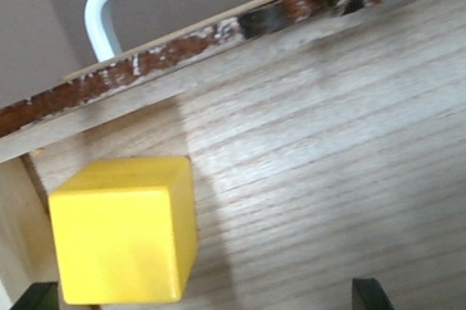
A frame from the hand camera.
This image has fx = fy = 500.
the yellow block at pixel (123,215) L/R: Left.
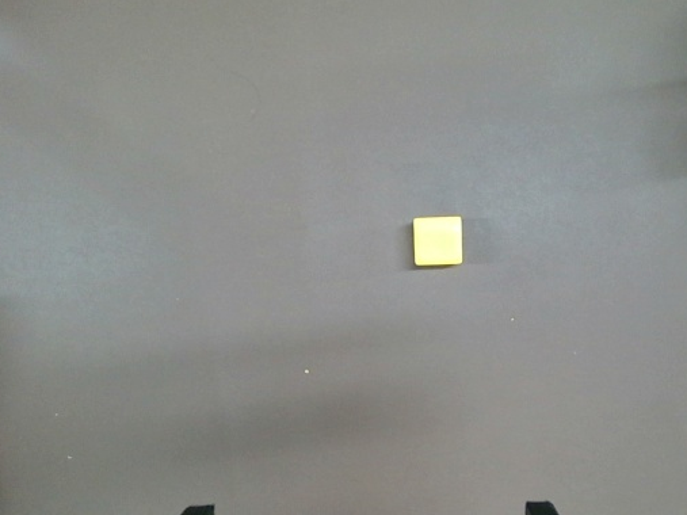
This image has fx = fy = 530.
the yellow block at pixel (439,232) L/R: Right.
